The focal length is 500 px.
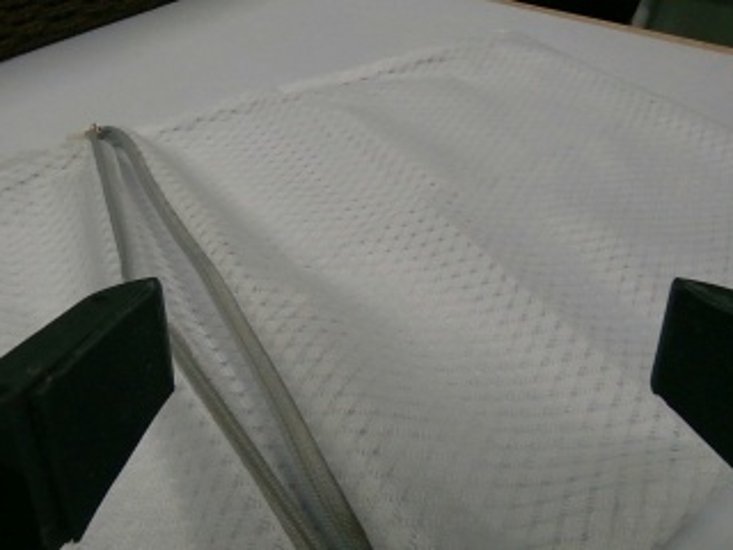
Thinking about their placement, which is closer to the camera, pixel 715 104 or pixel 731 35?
pixel 715 104

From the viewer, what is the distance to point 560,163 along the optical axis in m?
0.26

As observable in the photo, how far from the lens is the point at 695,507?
0.14m

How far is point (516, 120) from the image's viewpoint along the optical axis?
28.6cm

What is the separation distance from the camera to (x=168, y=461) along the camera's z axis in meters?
0.15

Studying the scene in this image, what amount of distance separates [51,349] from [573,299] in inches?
7.06

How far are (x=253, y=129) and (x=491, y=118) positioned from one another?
136 mm

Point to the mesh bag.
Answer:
(477, 262)

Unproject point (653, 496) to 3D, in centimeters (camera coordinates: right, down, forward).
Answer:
(8.3, 6.4, 14.3)

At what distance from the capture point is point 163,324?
8.8cm

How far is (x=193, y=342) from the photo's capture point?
17.5 centimetres

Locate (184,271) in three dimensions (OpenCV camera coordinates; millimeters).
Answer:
(-72, -1, 196)

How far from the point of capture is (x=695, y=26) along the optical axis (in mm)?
1348

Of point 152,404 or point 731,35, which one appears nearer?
point 152,404

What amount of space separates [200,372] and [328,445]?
0.05 metres

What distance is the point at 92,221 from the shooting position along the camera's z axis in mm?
216

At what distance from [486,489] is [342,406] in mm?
48

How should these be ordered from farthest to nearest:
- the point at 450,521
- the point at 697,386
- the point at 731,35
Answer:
the point at 731,35 → the point at 450,521 → the point at 697,386
